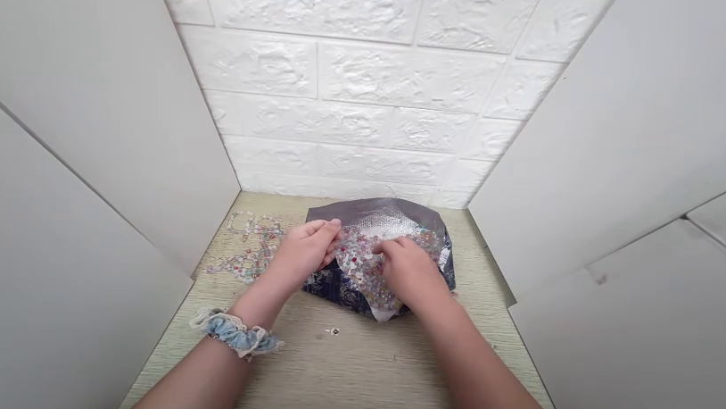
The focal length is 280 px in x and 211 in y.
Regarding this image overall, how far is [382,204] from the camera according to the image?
42.7 centimetres

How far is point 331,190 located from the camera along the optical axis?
489 millimetres

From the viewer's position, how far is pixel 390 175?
457mm

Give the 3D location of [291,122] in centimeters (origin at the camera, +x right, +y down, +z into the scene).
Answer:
(-9.4, -14.0, 38.6)

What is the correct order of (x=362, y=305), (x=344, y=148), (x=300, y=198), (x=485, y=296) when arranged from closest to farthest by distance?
(x=362, y=305) < (x=485, y=296) < (x=344, y=148) < (x=300, y=198)

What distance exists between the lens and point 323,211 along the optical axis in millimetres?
451

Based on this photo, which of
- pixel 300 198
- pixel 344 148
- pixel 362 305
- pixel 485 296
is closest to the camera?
pixel 362 305

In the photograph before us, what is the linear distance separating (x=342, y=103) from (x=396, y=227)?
235 millimetres

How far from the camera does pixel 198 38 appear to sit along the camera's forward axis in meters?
0.313

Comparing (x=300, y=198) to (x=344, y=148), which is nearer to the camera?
(x=344, y=148)

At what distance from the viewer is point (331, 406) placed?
0.236 metres

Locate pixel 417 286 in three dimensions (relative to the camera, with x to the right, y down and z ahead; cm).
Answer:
(5.5, 11.1, 27.9)

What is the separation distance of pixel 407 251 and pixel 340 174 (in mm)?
210

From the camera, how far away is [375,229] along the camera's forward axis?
0.432 m

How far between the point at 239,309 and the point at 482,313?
0.285 meters

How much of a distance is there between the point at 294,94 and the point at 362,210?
0.225m

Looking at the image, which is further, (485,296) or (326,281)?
(485,296)

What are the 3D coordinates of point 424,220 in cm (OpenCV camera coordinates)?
(9.7, 3.5, 45.3)

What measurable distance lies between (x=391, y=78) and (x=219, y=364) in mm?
400

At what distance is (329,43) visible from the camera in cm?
31.4

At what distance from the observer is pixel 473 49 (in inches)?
12.31

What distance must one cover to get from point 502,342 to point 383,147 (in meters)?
0.357

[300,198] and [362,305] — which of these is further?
[300,198]
